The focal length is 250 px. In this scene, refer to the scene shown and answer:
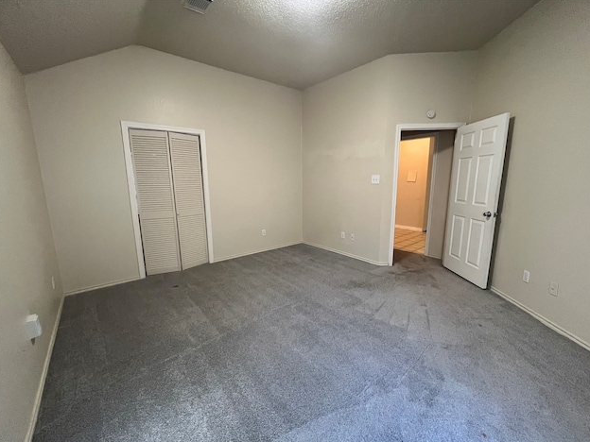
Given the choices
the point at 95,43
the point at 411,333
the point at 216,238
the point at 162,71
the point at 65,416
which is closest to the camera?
the point at 65,416

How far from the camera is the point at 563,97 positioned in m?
2.13

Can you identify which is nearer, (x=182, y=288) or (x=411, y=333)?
(x=411, y=333)

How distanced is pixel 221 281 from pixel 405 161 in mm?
5432

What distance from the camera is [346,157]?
13.3 feet

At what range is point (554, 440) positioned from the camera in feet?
4.08

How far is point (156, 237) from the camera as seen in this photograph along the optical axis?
3420mm

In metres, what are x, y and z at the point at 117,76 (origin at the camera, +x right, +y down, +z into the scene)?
(-2.07, -1.69, 2.93)

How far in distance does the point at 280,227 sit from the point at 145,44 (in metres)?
3.22

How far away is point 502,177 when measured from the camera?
9.11 ft

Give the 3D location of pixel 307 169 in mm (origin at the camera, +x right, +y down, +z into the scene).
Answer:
(248, -987, 4788)

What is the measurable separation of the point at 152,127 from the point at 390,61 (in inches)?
126

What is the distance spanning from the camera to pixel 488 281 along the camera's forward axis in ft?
9.68

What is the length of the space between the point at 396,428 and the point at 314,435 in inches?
17.5

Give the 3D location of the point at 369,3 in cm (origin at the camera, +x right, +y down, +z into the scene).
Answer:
(67, -196, 225)

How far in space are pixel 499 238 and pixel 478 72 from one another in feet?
6.97

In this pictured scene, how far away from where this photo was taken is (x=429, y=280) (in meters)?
3.16

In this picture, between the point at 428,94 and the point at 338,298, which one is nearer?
the point at 338,298

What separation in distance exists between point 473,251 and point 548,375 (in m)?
1.60

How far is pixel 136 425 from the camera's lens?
53.5 inches

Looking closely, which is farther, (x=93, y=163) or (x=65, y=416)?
(x=93, y=163)

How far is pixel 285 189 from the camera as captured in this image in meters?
4.73

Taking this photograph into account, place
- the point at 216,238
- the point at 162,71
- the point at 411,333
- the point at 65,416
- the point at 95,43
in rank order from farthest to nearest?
the point at 216,238, the point at 162,71, the point at 95,43, the point at 411,333, the point at 65,416
